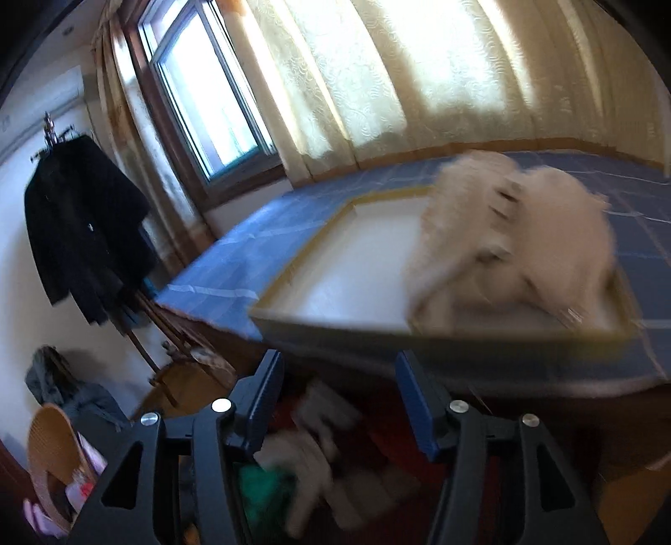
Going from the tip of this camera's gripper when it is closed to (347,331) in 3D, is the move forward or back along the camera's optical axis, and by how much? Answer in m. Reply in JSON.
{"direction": "forward", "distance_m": 0.041}

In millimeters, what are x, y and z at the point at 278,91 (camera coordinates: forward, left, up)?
(568, 174, 571)

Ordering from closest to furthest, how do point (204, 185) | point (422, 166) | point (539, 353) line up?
point (539, 353) < point (422, 166) < point (204, 185)

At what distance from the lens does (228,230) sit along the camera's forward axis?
4.157ft

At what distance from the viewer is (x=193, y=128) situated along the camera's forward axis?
3.291 ft

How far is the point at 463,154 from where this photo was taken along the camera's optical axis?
0.504 meters

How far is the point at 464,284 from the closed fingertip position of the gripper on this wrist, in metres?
0.094

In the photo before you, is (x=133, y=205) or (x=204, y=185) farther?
(x=204, y=185)

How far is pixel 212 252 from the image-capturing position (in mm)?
577

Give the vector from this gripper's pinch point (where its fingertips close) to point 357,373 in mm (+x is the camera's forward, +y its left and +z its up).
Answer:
(48, -12, -23)

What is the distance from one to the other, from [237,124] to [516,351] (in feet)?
3.920

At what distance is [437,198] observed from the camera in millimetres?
176

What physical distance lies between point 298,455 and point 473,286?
24.5cm

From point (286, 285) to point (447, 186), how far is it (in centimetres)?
19.0

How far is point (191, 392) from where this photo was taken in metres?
1.301

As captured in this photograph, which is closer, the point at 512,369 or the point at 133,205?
the point at 512,369

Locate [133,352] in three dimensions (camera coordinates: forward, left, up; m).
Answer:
(1.214, 1.297, -0.401)

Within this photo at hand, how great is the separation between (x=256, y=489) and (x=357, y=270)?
0.818 feet

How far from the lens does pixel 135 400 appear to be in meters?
1.219

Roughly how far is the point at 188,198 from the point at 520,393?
1.549m

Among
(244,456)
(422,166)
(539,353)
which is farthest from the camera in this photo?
(422,166)

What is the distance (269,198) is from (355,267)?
808mm

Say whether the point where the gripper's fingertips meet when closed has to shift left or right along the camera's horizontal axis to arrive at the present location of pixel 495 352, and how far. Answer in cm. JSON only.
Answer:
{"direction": "right", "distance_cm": 8.7}

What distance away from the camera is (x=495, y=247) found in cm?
14.6

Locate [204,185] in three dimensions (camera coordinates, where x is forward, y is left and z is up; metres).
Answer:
(1.215, 0.753, 0.581)

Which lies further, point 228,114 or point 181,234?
point 181,234

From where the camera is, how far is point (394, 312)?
0.207 meters
